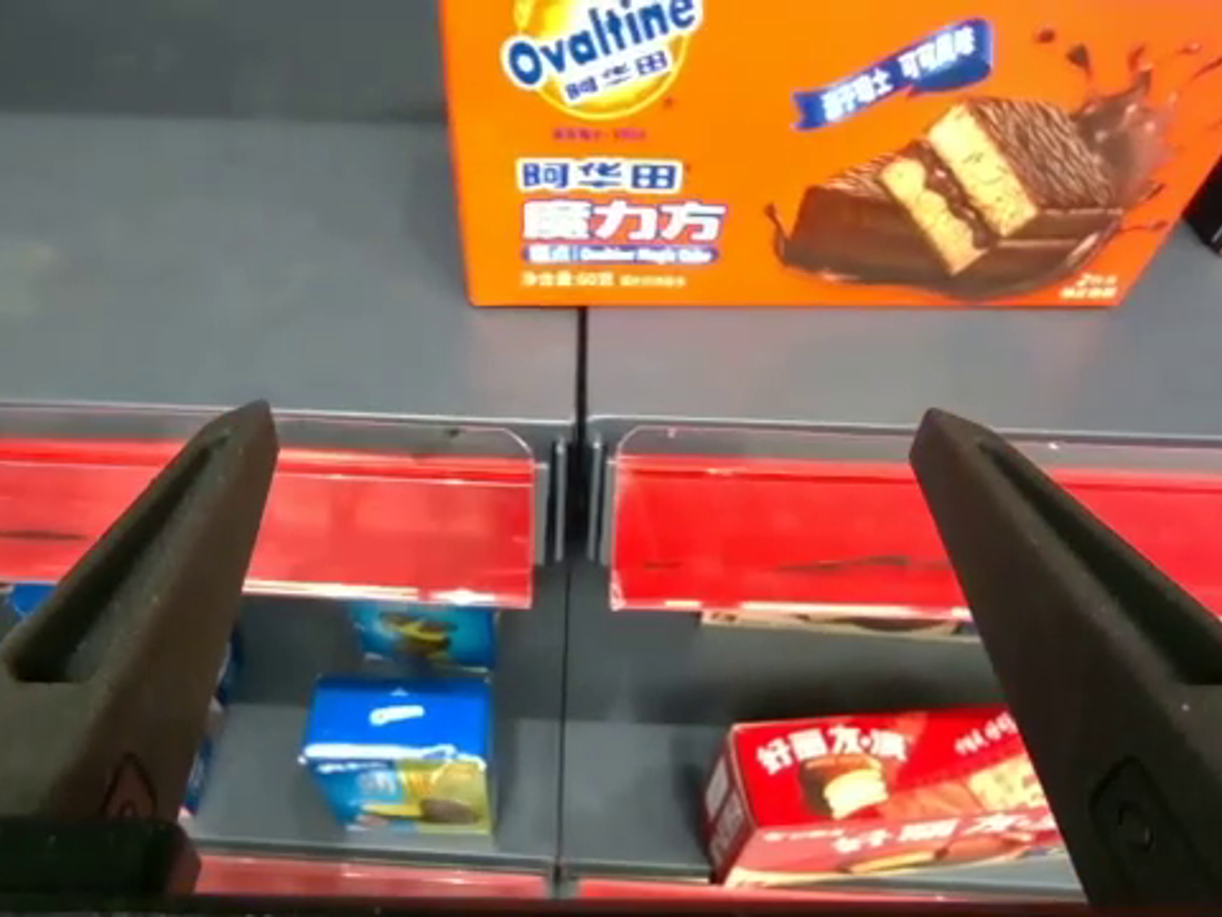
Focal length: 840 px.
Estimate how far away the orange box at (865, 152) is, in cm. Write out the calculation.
Actual span ~ 18.1 cm
Edge pixels: (454, 152), (1220, 152)
Span in pixels = 1220 - 454 = 766 px
Distance from the camera = focal length * actual span / span in pixels = 840 * 18.1 / 766 = 19.8 cm
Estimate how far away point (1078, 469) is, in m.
0.20
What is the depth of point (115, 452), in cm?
20.8
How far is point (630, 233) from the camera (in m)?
0.22
